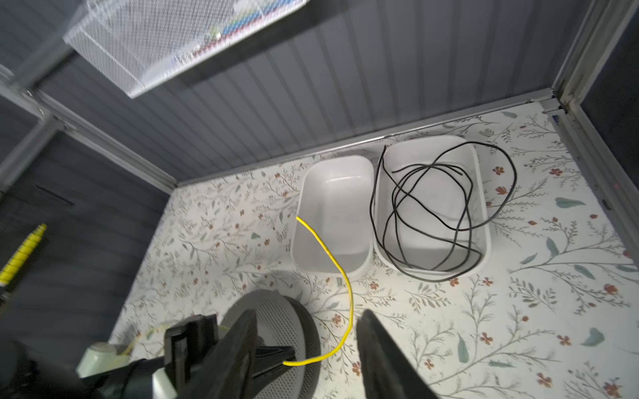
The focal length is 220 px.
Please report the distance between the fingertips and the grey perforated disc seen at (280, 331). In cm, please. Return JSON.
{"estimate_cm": 34.0}

